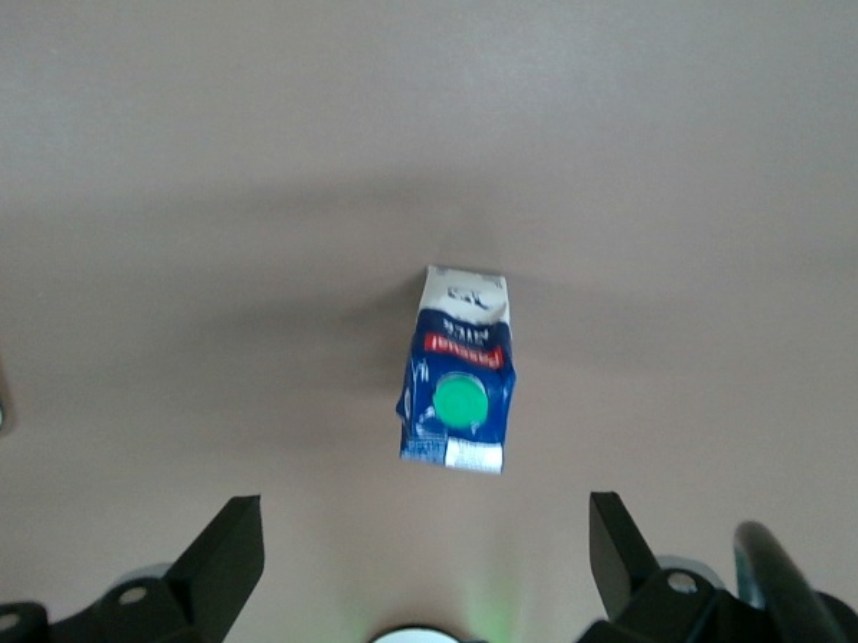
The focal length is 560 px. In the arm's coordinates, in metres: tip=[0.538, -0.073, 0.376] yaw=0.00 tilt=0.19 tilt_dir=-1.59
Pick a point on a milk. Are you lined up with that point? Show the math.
Milk: pixel (459, 379)
Spot straight below the gripper: (447, 243)
Error right in the image ~ 0.010 m
Error up in the image ~ -0.047 m
Image right, in the arm's axes = (cos(yaw), sin(yaw)) = (cos(0.00), sin(0.00)) = (1.000, 0.000)
Image up, in the arm's axes = (-sin(yaw), cos(yaw)) = (0.000, 1.000)
Move = error right * image right + error up * image up = 0.010 * (1.000, 0.000) + (-0.047) * (0.000, 1.000) = (0.010, -0.047) m
New position = tip + move = (0.538, -0.073) + (0.010, -0.047) = (0.548, -0.120) m
Length of the move = sqrt(0.010**2 + (-0.047)**2) = 0.048 m
Lined up (within 0.02 m)? 0.048 >= 0.02, so no
